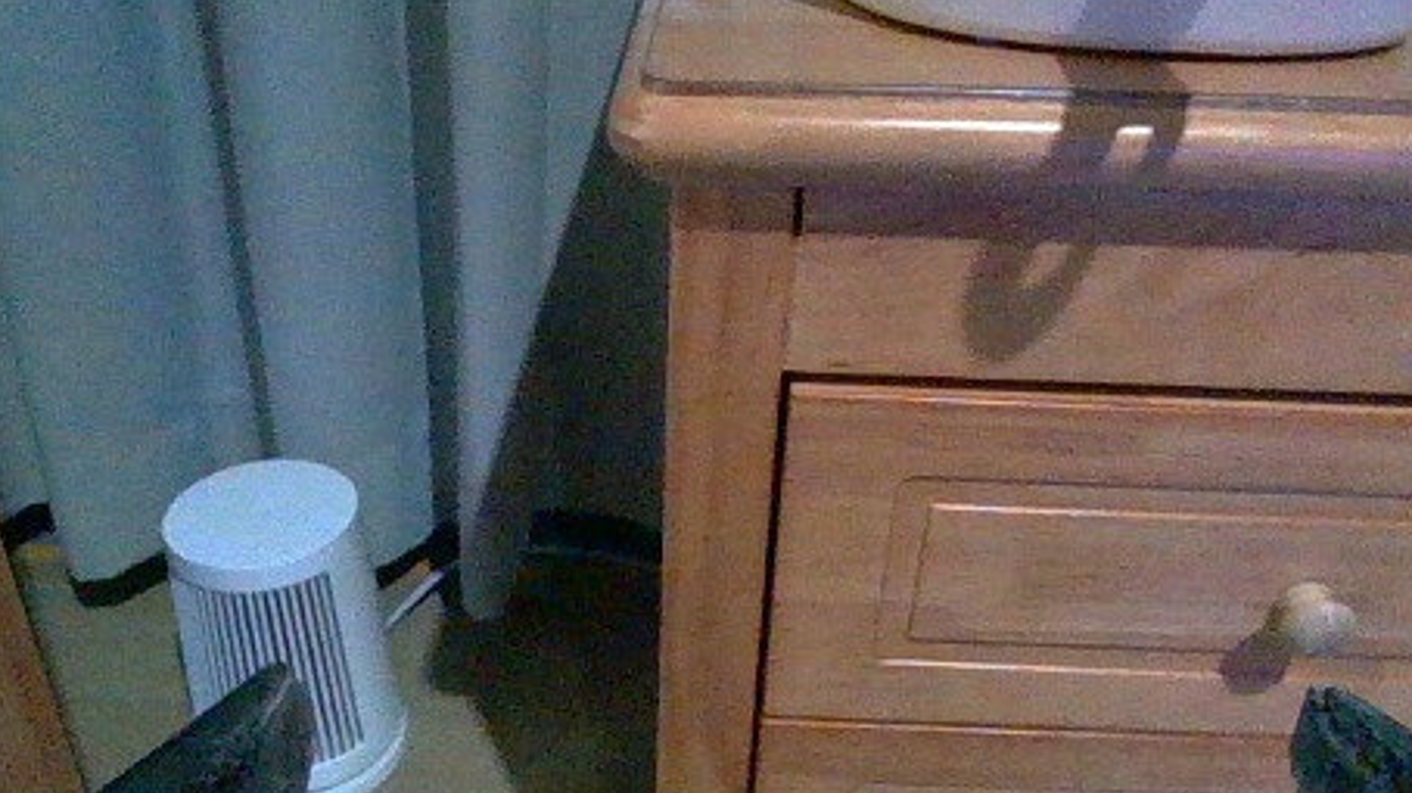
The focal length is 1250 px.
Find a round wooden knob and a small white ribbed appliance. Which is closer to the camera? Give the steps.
Round wooden knob: at (1307, 620), depth ~ 43.1 cm
Small white ribbed appliance: at (284, 620), depth ~ 72.3 cm
Depths: 43.1 < 72.3
Answer: round wooden knob
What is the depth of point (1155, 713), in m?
0.469
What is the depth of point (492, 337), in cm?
82.9
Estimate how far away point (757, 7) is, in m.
0.439
